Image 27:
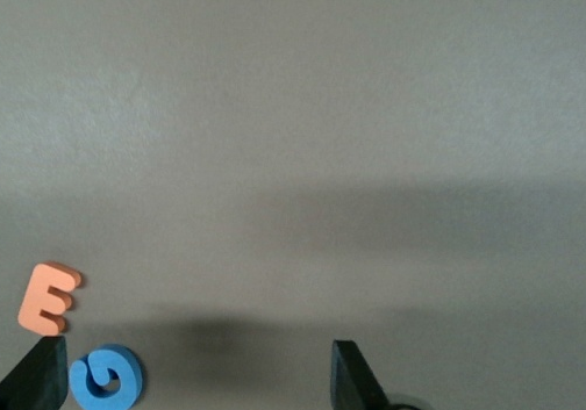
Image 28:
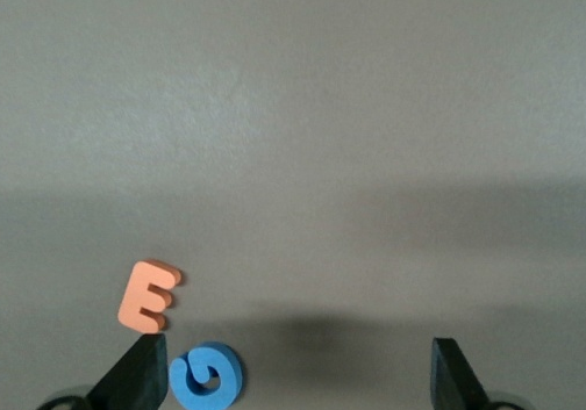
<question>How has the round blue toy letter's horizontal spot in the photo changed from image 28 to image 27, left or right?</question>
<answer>left</answer>
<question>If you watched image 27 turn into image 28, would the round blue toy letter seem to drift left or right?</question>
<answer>right</answer>
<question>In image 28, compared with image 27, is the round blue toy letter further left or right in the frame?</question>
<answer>right</answer>
